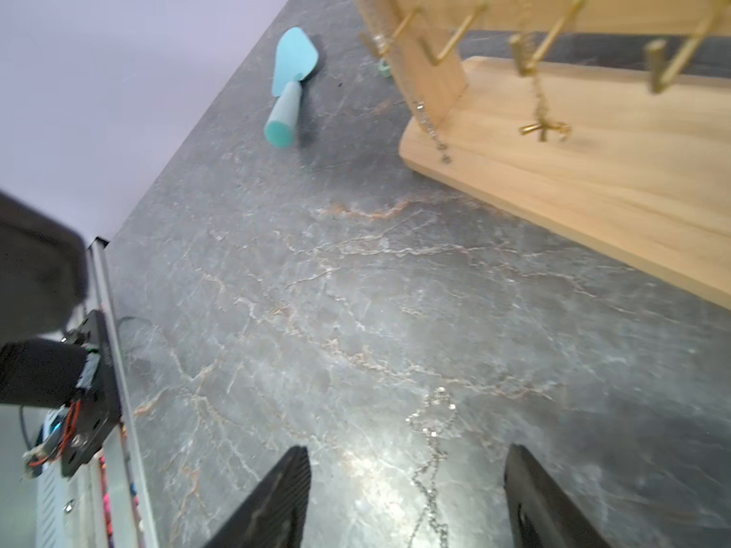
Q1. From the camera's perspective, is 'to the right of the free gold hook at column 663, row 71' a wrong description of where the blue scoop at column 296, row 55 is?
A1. yes

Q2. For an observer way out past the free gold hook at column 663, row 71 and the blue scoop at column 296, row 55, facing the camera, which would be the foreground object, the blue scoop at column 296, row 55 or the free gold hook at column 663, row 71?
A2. the blue scoop

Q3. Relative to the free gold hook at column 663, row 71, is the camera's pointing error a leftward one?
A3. yes

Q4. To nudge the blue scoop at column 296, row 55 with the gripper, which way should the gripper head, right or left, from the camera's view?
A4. left

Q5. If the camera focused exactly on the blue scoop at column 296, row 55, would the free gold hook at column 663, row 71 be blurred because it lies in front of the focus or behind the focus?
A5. in front of the focus

